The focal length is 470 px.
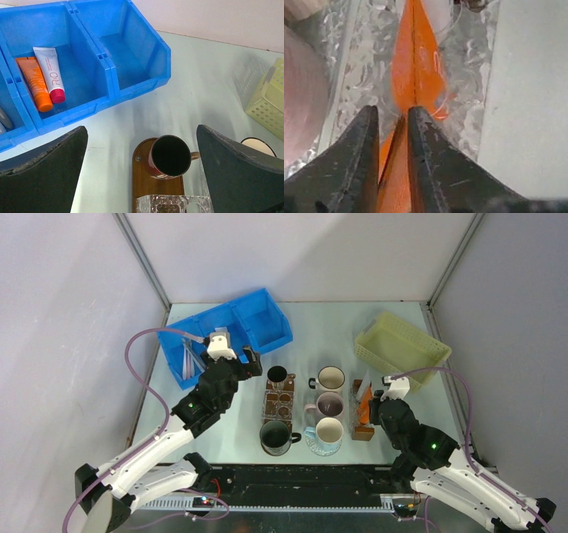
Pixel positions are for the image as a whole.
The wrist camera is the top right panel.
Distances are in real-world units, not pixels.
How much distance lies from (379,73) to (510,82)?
85 mm

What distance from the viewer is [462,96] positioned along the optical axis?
29.9 centimetres

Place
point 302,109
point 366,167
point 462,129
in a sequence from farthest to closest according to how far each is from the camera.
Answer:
point 462,129
point 302,109
point 366,167

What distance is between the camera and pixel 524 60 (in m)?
0.308

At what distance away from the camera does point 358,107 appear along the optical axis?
0.996 ft

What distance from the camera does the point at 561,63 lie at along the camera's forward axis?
30.7cm

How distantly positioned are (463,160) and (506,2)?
23.2 centimetres

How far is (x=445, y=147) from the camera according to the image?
109 mm

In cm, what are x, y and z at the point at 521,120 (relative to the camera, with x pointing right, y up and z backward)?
(5.9, -0.8, -30.3)

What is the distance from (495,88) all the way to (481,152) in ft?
0.136

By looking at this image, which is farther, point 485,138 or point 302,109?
point 485,138

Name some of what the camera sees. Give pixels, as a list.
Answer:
- clear textured tray (477, 50)

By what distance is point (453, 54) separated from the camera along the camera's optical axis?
299 millimetres

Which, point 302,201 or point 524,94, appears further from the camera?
point 524,94

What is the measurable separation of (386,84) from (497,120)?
0.245ft

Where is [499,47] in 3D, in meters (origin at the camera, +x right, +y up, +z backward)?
(0.048, 0.039, -0.310)

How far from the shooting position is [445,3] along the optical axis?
205 millimetres

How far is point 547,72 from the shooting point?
307 mm
